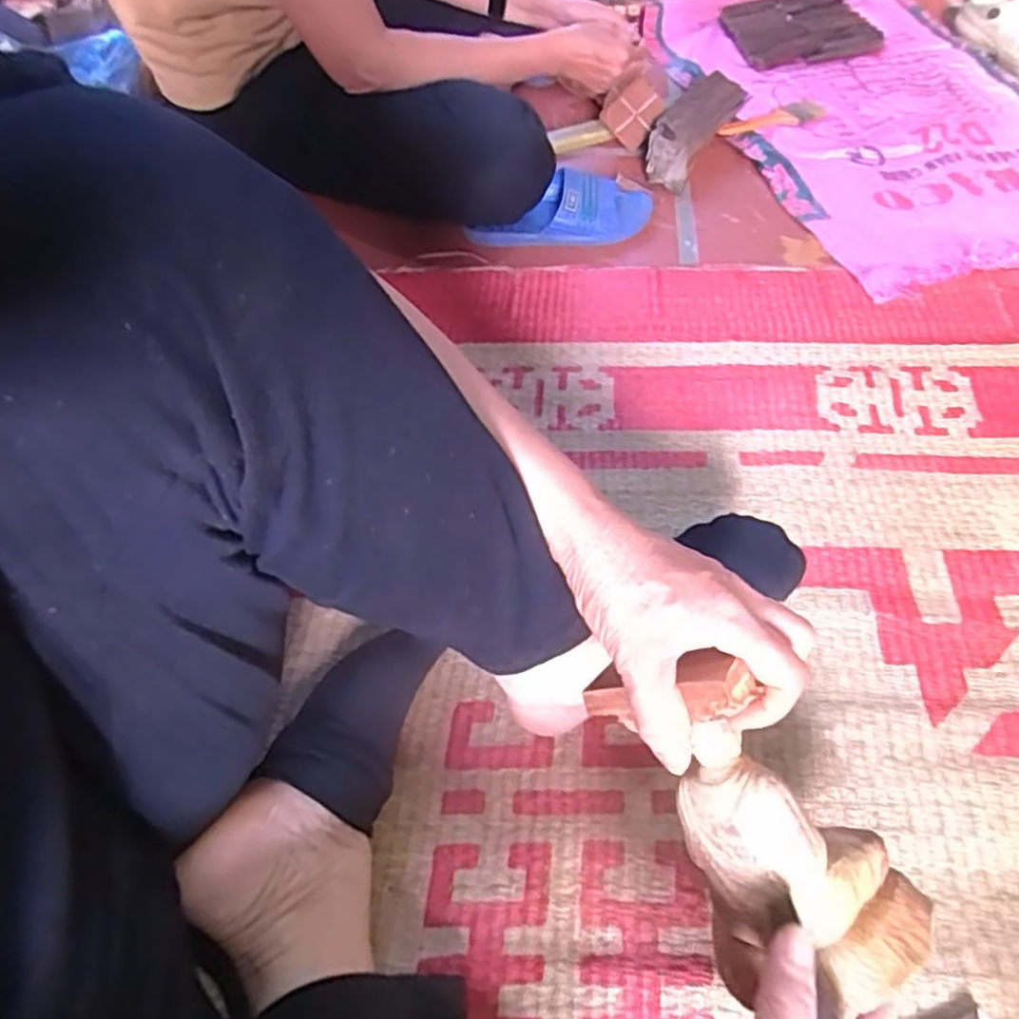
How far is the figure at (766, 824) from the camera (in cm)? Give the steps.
Edge pixels: (678, 664), (919, 971)
Actual size ~ 18.9 cm
Size in the image = sqrt((919 - 678)**2 + (971 - 664)**2) = 390 px
Focal length ~ 720 px
Depth = focal length * actual size / size in the image = 720 * 18.9 / 390 = 34.9 cm
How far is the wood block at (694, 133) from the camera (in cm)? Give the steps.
Edge pixels: (728, 78), (649, 184)
Actual size ~ 17.3 cm
Size in the image = sqrt((728 - 649)**2 + (184 - 78)**2) = 132 px
Depth = focal length * actual size / size in the image = 720 * 17.3 / 132 = 94.4 cm
